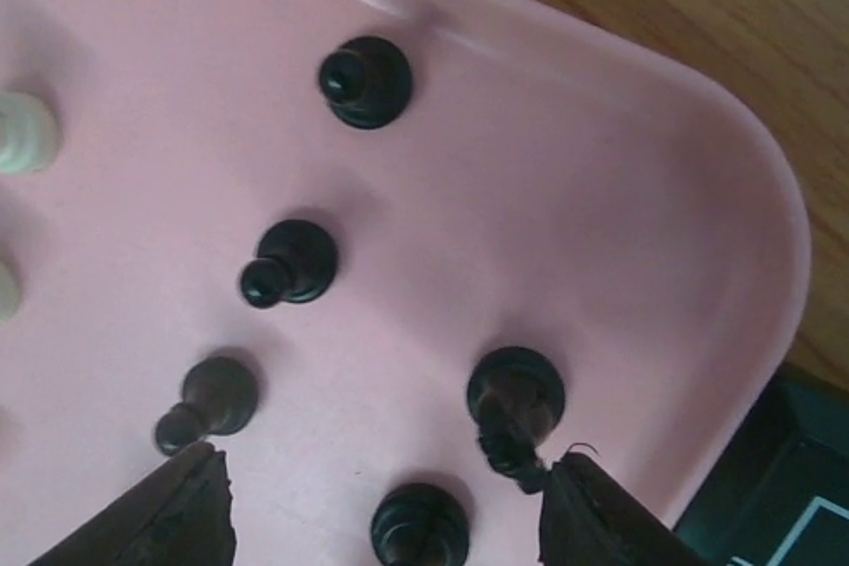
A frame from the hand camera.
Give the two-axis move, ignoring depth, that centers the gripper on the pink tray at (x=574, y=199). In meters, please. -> 0.031 m to the right / 0.028 m up
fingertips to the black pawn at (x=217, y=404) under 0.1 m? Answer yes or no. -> yes
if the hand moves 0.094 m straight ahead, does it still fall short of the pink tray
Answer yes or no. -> no
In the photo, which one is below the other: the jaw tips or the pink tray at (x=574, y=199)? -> the jaw tips
